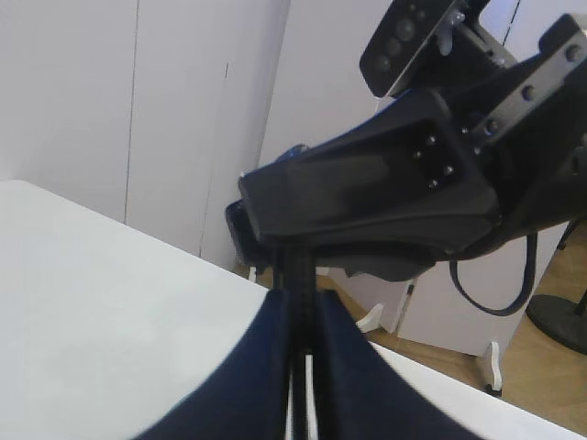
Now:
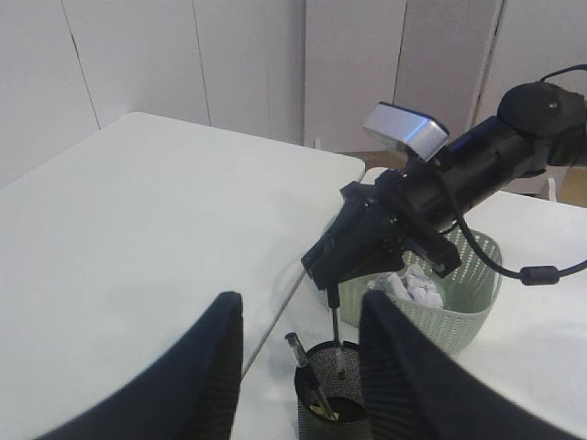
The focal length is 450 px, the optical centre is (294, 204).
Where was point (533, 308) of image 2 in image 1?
out of view
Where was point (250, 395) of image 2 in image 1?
out of view
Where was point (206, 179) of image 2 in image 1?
[61, 286]
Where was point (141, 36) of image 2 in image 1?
[54, 99]
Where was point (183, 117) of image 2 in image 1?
[91, 200]
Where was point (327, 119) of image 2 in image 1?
hidden
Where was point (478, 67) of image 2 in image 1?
hidden
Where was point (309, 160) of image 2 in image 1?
[211, 284]
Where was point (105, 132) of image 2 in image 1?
out of view
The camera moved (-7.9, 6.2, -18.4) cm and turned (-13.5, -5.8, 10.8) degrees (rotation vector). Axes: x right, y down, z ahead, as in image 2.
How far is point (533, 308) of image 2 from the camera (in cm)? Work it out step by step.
In image 1: out of view, so can't triangulate
Estimated depth ≈ 60.3 cm
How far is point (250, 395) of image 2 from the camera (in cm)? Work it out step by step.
In image 1: out of view, so can't triangulate
Estimated depth ≈ 51.0 cm
